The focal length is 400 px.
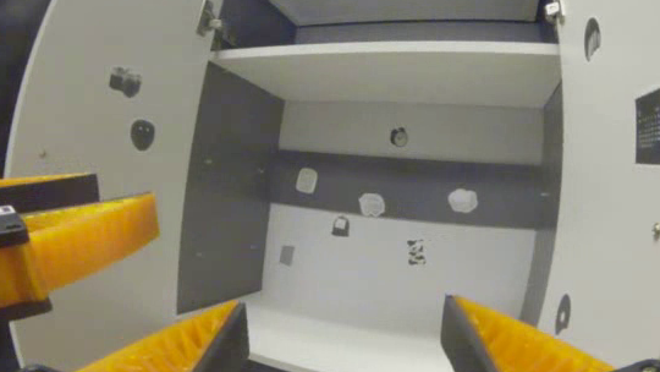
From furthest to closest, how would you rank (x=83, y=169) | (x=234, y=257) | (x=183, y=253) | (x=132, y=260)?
(x=234, y=257) > (x=183, y=253) > (x=132, y=260) > (x=83, y=169)

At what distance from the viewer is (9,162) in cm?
26.2

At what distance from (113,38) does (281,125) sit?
47.8cm

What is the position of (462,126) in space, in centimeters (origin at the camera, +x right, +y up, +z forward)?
(24.4, 12.0, 67.9)

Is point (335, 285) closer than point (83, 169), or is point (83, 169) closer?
point (83, 169)

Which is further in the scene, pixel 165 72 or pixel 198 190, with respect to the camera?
pixel 198 190

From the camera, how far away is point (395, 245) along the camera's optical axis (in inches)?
28.17

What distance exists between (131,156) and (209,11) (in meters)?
0.270

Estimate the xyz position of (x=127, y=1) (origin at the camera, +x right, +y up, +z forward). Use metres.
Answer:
(-0.235, 0.229, 0.355)

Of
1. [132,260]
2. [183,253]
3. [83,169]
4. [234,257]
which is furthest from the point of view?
[234,257]

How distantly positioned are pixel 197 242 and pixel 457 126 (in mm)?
508

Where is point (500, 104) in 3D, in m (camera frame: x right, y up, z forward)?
(0.301, 0.157, 0.626)

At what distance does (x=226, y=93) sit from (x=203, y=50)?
0.354 feet

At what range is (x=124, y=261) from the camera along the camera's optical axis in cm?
42.4

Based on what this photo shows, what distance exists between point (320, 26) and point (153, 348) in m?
0.801

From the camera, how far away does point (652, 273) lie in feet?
0.445

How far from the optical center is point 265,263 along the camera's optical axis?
2.663ft

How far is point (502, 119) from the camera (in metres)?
0.649

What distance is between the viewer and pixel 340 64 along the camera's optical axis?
0.494 metres

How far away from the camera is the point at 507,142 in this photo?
64.4 cm

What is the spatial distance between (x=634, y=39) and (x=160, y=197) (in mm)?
520

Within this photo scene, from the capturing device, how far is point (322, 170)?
0.777 m

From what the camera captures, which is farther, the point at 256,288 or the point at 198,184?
the point at 256,288
